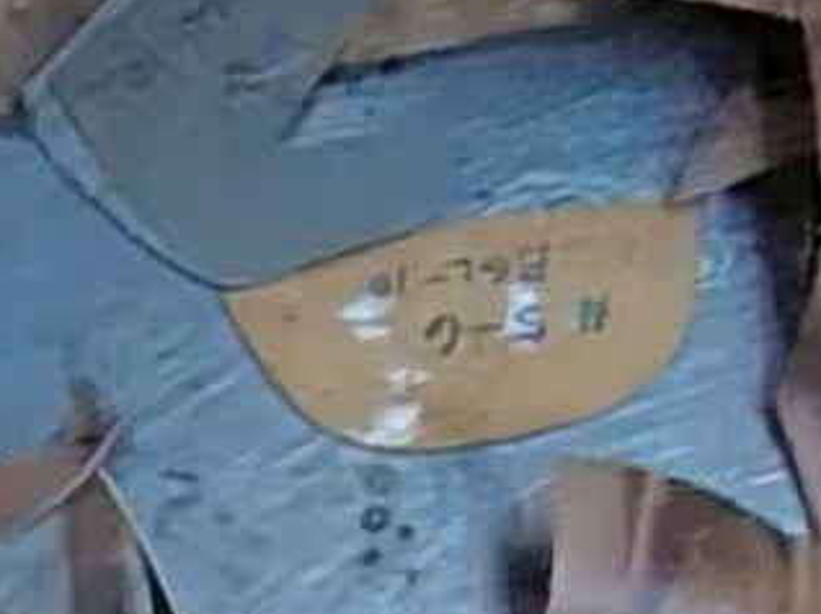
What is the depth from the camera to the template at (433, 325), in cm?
53.3
